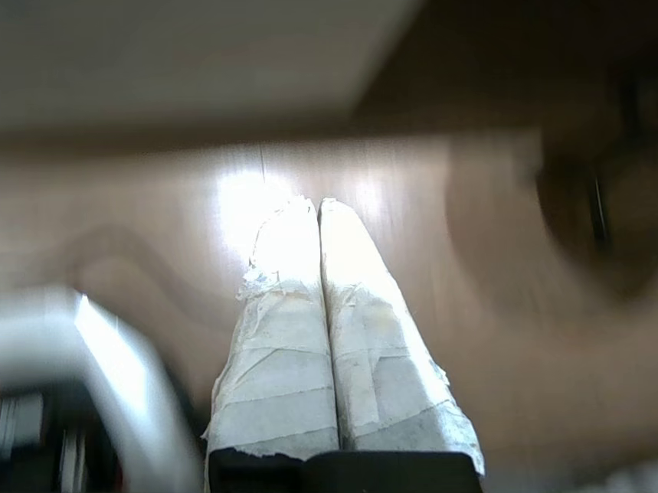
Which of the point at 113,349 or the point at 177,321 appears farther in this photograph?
the point at 177,321

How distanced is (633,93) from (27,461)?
123.6cm

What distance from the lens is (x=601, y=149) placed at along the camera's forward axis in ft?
3.425

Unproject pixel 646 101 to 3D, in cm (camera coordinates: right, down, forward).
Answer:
(62.7, -29.0, 104.8)

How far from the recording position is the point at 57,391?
61.4 centimetres

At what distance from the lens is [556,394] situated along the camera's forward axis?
3.232ft

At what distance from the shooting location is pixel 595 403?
3.271 feet

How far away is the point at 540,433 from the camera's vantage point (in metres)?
0.973

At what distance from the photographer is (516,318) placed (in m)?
0.982

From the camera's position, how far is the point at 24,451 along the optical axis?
616 mm

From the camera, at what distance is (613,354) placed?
1011 mm

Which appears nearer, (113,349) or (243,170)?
(113,349)

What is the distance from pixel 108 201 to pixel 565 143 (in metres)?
0.891

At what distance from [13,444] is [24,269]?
0.341 meters

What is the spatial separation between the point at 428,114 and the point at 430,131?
0.033m

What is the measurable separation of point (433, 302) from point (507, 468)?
0.345 meters

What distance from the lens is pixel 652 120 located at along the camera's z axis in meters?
1.061

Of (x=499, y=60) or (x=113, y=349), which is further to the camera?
(x=499, y=60)

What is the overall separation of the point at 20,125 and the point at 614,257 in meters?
1.108

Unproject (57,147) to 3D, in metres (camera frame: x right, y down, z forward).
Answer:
(-0.501, -0.184, 0.858)

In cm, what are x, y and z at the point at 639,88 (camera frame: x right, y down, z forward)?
(61.6, -31.7, 105.1)
